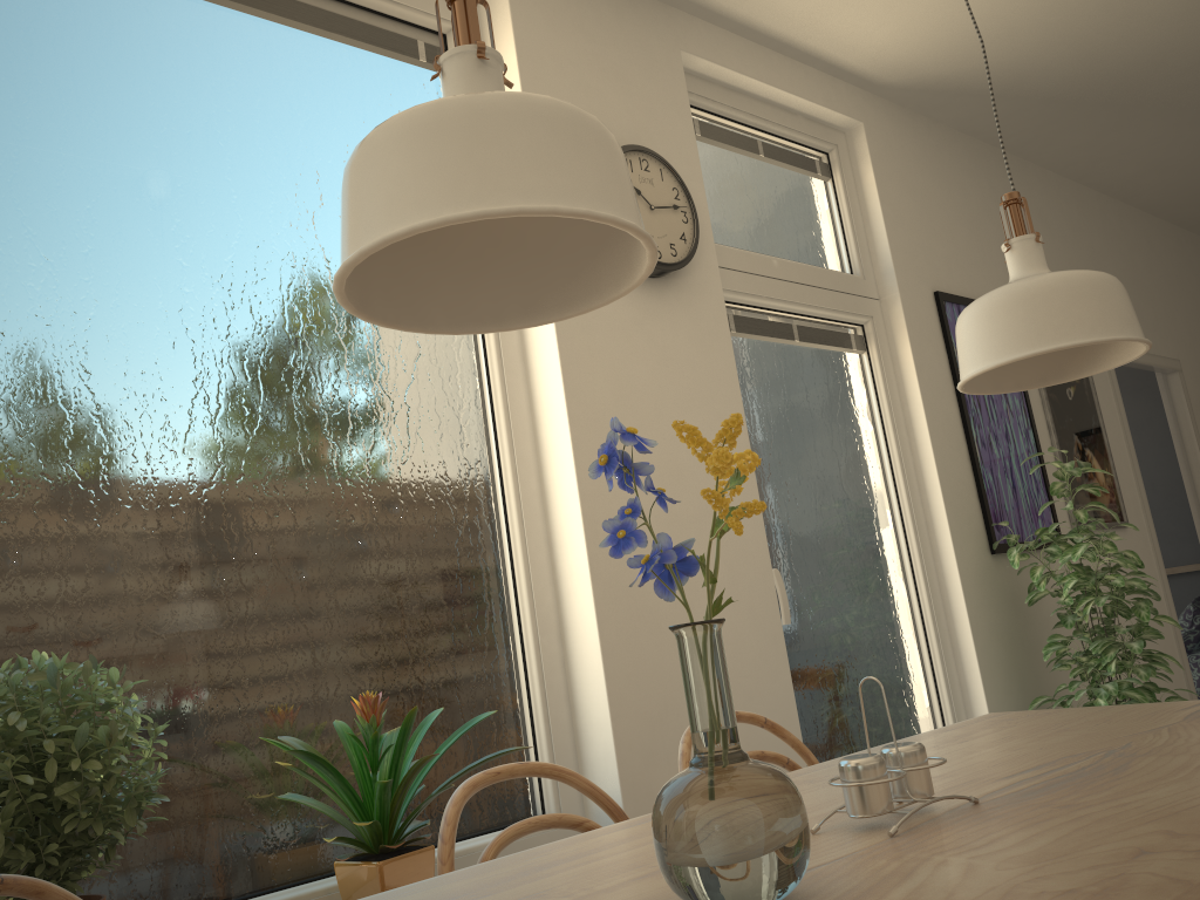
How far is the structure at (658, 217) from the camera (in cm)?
288.0
